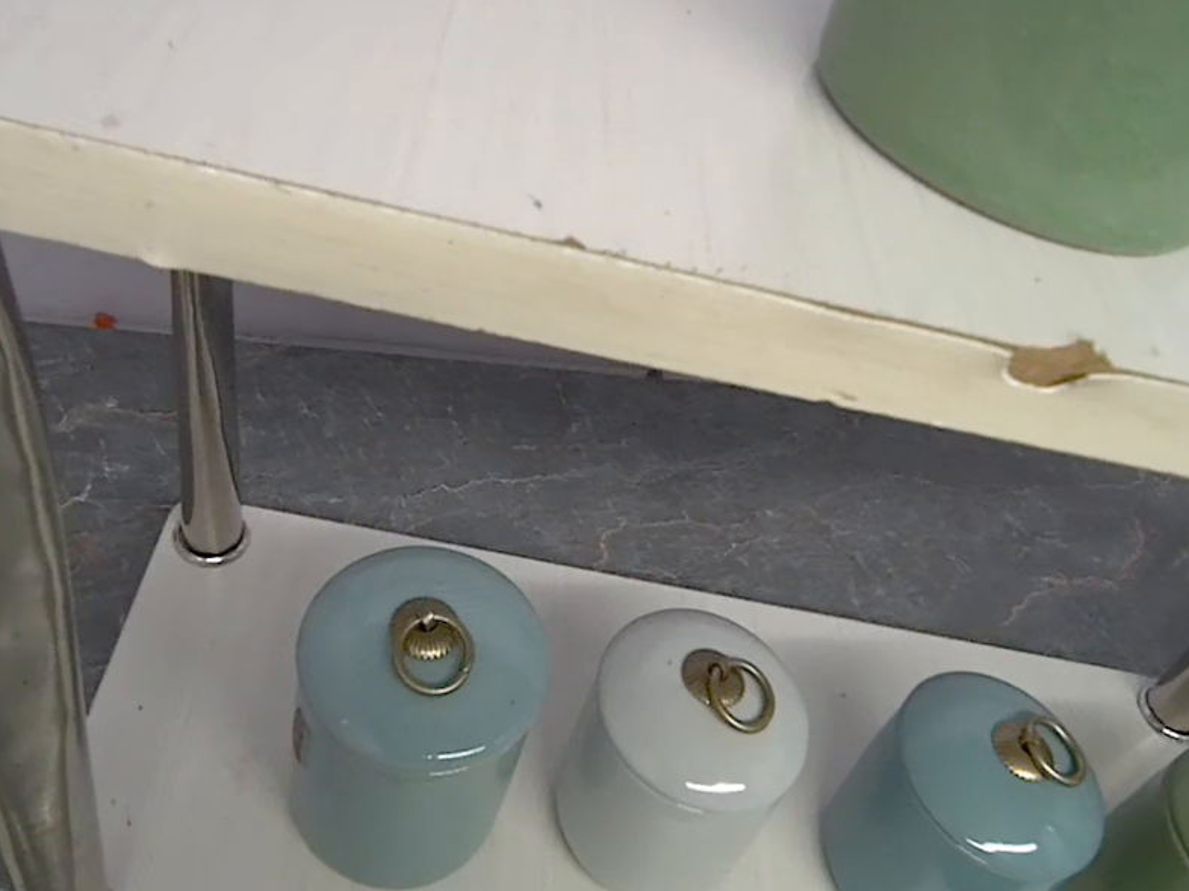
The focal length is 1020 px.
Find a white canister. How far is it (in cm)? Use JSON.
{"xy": [679, 767], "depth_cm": 32.6}
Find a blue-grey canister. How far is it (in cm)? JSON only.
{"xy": [971, 811], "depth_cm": 34.0}
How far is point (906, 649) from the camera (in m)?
0.488
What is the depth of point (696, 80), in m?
0.173
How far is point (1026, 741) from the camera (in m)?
0.346
